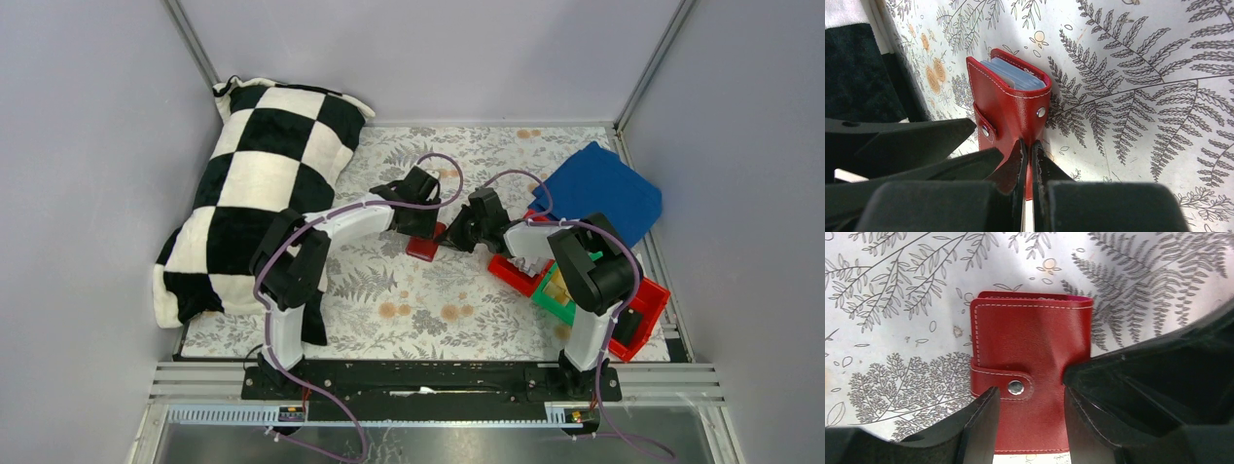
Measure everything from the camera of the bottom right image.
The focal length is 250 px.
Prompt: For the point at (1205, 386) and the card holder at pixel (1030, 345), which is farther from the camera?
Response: the card holder at pixel (1030, 345)

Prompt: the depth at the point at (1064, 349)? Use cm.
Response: around 15.2 cm

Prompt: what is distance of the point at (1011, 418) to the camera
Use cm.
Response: around 16.4 cm

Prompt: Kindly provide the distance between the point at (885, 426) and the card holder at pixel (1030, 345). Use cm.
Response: around 12.2 cm

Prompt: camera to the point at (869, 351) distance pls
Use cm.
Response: around 16.4 cm

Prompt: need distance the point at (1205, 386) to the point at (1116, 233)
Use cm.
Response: around 11.4 cm

